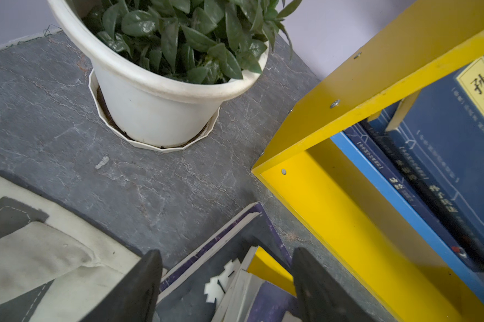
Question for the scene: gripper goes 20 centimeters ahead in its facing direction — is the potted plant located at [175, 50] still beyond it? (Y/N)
N

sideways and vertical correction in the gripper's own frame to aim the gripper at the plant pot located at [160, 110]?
The in-plane displacement from the gripper axis to the plant pot located at [160, 110] amounts to 5.0 centimeters left and 5.0 centimeters up.

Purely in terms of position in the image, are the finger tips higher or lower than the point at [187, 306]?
In the image, the finger tips appear higher than the point at [187, 306].

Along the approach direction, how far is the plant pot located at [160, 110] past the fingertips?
9.5 centimeters forward.

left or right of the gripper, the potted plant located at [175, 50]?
That's left.

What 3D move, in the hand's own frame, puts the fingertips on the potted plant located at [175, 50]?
The gripper should go 2.9 centimeters left, 9.1 centimeters up and 7.4 centimeters forward.

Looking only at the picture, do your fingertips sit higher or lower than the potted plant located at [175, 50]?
In the picture, the fingertips appear lower than the potted plant located at [175, 50].

